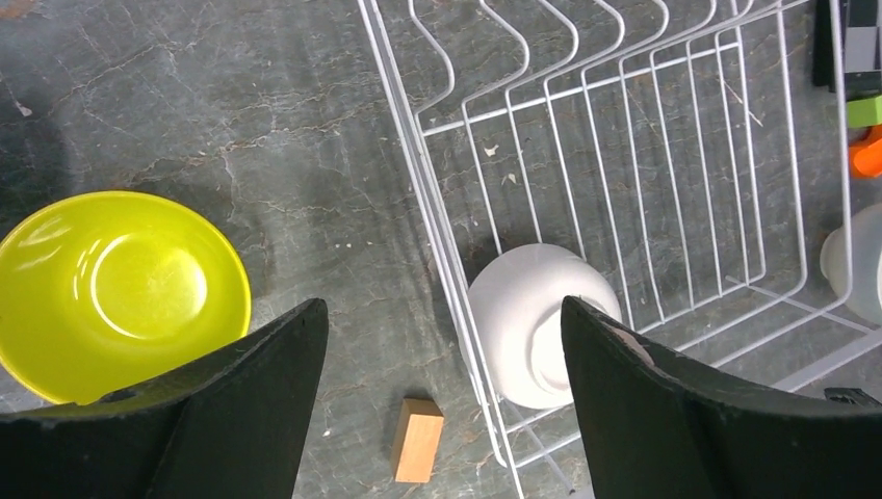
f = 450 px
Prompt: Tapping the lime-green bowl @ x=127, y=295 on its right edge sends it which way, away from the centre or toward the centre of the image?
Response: away from the centre

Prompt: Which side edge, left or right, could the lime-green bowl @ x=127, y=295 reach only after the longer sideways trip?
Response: right

